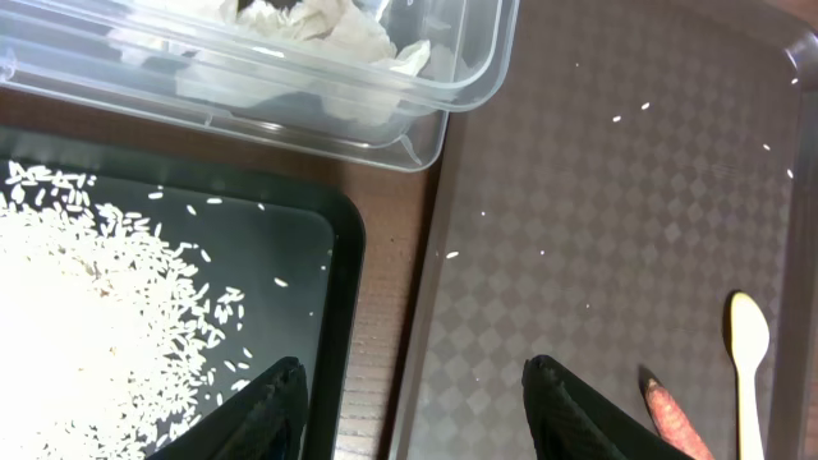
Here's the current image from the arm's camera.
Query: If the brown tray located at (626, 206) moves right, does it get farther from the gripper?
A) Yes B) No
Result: A
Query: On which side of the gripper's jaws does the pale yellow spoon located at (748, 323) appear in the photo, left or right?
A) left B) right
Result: B
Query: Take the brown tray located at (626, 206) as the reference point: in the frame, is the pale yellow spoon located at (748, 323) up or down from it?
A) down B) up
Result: A
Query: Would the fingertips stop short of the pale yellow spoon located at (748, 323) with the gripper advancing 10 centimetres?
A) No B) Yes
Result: B
